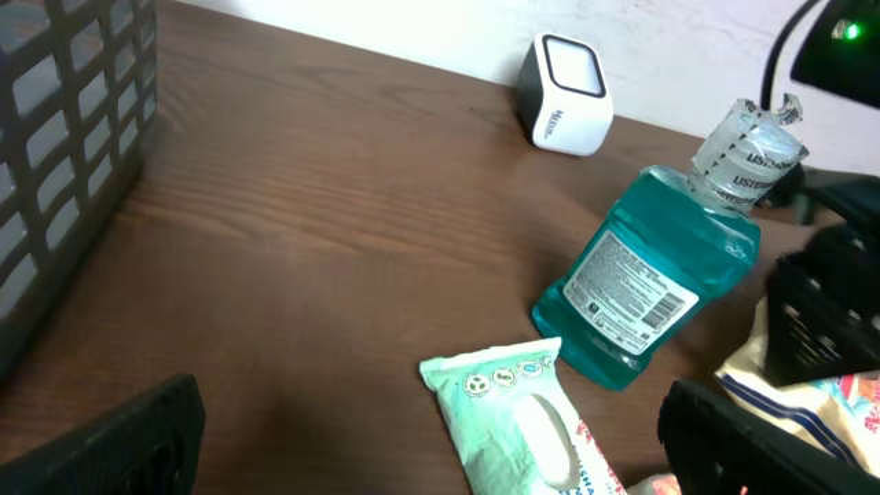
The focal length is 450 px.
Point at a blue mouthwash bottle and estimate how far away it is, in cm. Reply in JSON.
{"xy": [670, 253], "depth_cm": 22.7}
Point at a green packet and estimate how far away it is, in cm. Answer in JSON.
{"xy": [527, 447], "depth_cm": 20.4}
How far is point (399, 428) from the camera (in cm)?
23.1
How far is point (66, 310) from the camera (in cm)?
22.2
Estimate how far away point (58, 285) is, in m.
0.211
